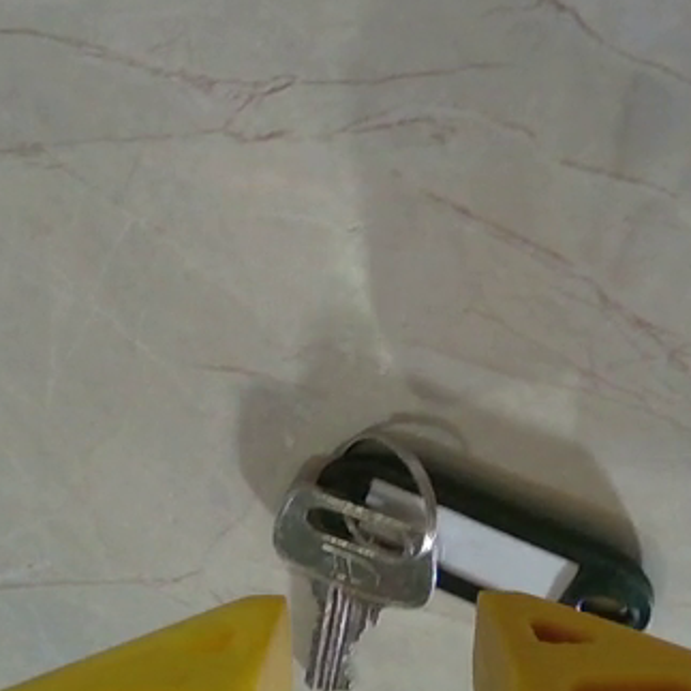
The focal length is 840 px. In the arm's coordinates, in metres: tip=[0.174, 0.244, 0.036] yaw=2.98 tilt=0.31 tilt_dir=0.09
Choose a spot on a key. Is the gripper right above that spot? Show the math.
Key: at (369, 561)
Spot straight below the gripper: (433, 495)
Error right in the picture ≈ -0.010 m
Error up in the picture ≈ -0.015 m
Picture right, in the arm's axes = (cos(yaw), sin(yaw)) = (cos(2.98), sin(2.98)) = (-0.987, 0.161)
Picture up, in the arm's axes = (-sin(yaw), cos(yaw)) = (-0.161, -0.987)
Move = error right * picture right + error up * picture up = -0.010 * (-0.987, 0.161) + (-0.015) * (-0.161, -0.987) = (0.012, 0.013) m
New position = tip + move = (0.174, 0.244) + (0.012, 0.013) = (0.186, 0.257) m
Length of the move = sqrt(0.012^2 + 0.013^2) = 0.018 m
Lined up (within 0.02 m)? 0.018 < 0.02, so yes
